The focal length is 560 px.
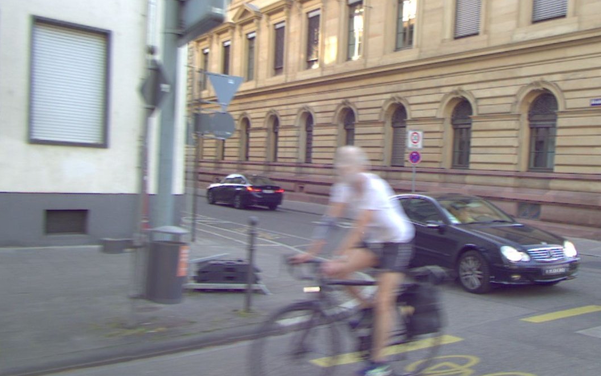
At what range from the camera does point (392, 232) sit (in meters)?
4.17

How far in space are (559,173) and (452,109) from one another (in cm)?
542

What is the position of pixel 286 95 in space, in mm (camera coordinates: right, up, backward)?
(-695, 4654, -29582)

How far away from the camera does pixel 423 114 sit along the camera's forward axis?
21327mm

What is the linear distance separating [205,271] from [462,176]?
14216 millimetres

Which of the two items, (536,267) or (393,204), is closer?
(393,204)

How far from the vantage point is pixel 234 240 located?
1269 centimetres

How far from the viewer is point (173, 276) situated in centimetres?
569

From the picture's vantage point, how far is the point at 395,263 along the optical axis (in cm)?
451

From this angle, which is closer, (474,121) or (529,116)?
(529,116)

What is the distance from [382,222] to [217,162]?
33.5m

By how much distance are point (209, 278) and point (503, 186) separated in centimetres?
1348

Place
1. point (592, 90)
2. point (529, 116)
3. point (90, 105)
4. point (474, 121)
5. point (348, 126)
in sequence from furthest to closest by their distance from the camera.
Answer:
point (348, 126)
point (474, 121)
point (529, 116)
point (592, 90)
point (90, 105)

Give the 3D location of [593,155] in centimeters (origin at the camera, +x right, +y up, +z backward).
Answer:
(842, 90, -1579)

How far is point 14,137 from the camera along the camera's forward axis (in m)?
9.53

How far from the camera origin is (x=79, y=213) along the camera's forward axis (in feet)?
34.1

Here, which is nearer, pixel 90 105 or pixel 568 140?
pixel 90 105

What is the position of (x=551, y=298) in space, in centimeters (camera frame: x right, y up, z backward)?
(351, -148, -766)

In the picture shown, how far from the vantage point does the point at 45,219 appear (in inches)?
395

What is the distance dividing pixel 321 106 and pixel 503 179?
431 inches

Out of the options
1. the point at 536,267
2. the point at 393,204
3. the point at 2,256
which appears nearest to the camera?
the point at 393,204

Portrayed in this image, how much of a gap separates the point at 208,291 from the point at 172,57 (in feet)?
9.60

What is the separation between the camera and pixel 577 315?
6536 millimetres
